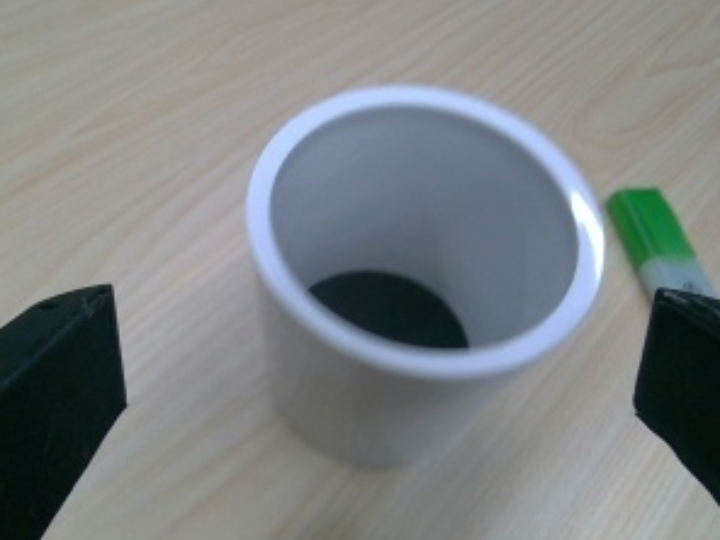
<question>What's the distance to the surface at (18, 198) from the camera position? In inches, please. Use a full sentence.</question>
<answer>The range from the camera to the surface at (18, 198) is 9.2in.</answer>
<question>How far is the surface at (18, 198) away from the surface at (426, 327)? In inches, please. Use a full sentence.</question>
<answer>The distance of the surface at (18, 198) from the surface at (426, 327) is about 7.6in.</answer>
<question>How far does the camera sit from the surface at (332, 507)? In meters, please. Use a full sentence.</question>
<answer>The depth of the surface at (332, 507) is 0.179m.</answer>
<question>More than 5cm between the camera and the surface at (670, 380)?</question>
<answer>Yes</answer>
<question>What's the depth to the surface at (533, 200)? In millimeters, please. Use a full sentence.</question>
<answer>Along the camera's viewing axis, the surface at (533, 200) is 152mm out.</answer>
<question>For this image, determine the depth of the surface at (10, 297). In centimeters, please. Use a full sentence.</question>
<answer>Measured from the camera, the surface at (10, 297) is 20.7cm away.</answer>
